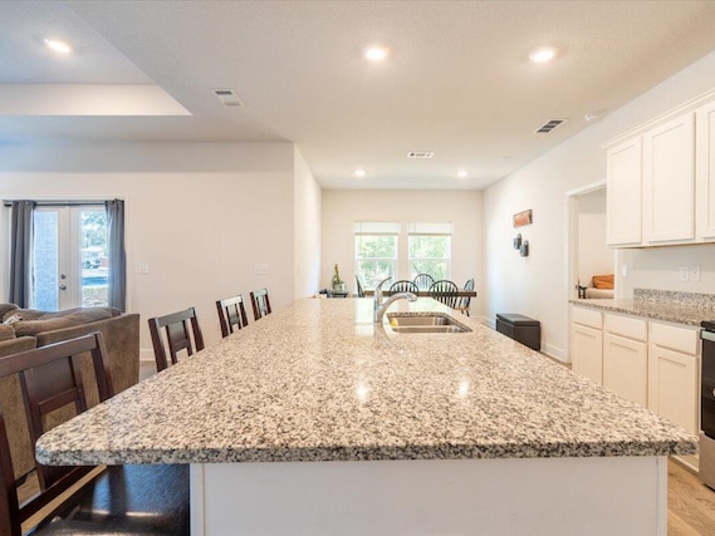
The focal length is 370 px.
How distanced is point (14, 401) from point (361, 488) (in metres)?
2.31

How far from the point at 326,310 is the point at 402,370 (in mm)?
1461

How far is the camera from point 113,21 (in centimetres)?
233

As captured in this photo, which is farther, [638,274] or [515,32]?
[638,274]

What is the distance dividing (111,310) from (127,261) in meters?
1.84

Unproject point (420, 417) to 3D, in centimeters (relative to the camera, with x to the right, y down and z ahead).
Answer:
(13, 30, 73)

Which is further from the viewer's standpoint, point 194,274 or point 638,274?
point 194,274

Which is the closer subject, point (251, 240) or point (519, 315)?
point (251, 240)

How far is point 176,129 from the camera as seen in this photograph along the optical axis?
13.9ft

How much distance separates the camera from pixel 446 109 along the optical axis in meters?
3.48

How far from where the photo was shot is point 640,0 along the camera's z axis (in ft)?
6.49

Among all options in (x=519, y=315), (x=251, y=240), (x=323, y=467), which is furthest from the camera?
(x=519, y=315)

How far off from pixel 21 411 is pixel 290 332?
1.66m

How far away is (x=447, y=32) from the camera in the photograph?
7.59 ft

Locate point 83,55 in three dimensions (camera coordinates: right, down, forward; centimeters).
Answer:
(-234, -182, 328)

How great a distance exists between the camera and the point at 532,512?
26.8 inches

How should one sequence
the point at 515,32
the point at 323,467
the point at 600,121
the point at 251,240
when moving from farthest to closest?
the point at 251,240 → the point at 600,121 → the point at 515,32 → the point at 323,467

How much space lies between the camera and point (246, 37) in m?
2.43

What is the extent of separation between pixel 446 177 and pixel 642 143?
380 centimetres

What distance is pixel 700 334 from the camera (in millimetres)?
1894

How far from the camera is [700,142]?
2.20m

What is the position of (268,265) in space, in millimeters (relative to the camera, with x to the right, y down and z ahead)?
(-1087, -29, 4604)

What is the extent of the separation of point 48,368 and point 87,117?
3785 mm
